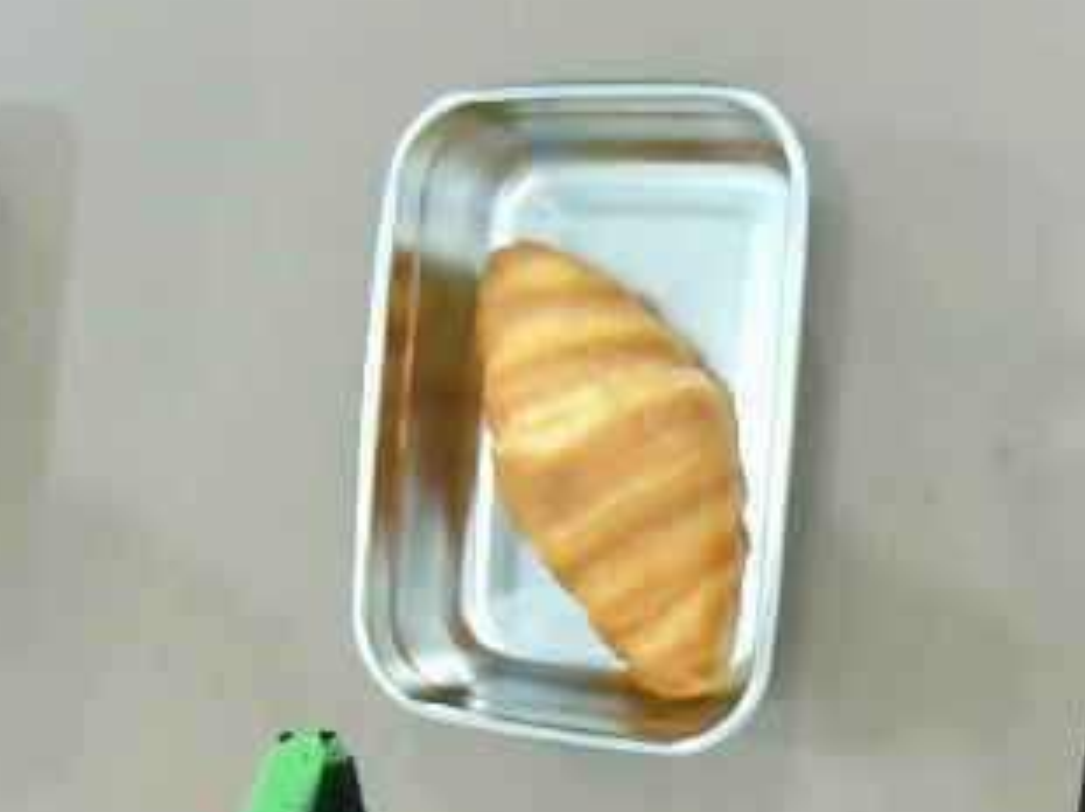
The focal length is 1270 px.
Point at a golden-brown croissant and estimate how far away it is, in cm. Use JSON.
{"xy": [610, 421], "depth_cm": 34.8}
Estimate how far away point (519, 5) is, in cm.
41.0
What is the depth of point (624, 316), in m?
0.364
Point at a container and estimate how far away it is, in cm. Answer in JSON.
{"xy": [673, 190], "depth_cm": 39.2}
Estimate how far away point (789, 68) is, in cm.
38.4
